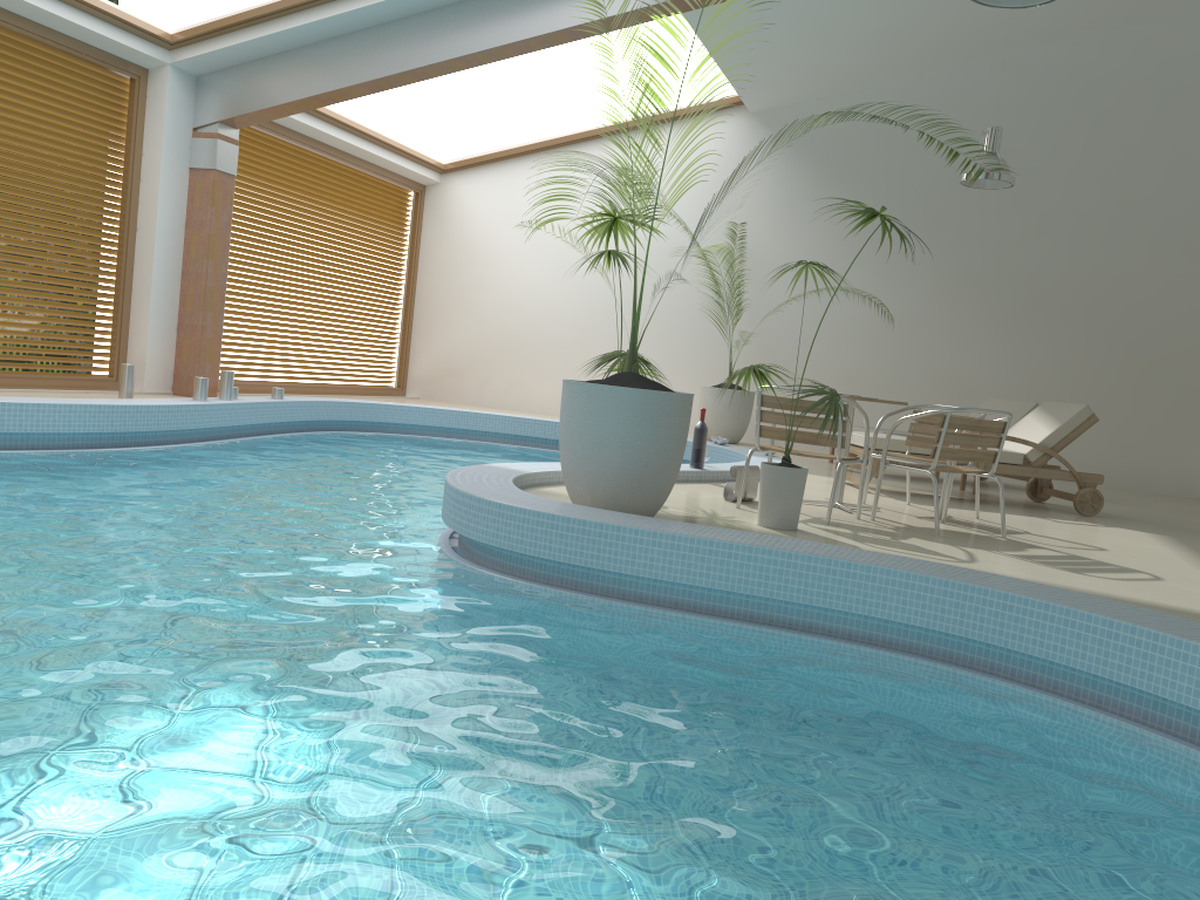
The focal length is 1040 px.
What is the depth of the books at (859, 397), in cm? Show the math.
Endpoints: (843, 395), (878, 400)
Actual span ≈ 22.7 cm
Span in pixels = √((878 − 843)² + (400 − 395)²) = 35 px
Distance = focal length × actual span ÷ span in pixels = 1040 × 22.7 ÷ 35 = 674.5 cm
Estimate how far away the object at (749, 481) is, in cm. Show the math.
Endpoints: (734, 465), (734, 502)
Actual span ≈ 23.2 cm
Span in pixels = 502 − 465 = 37 px
Distance = focal length × actual span ÷ span in pixels = 1040 × 23.2 ÷ 37 = 652.1 cm
